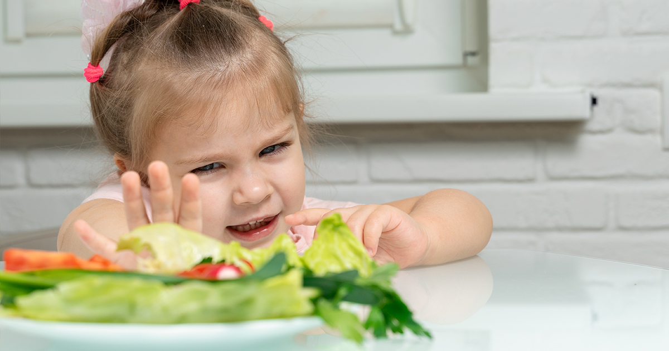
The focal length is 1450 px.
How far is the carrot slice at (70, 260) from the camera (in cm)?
65.7
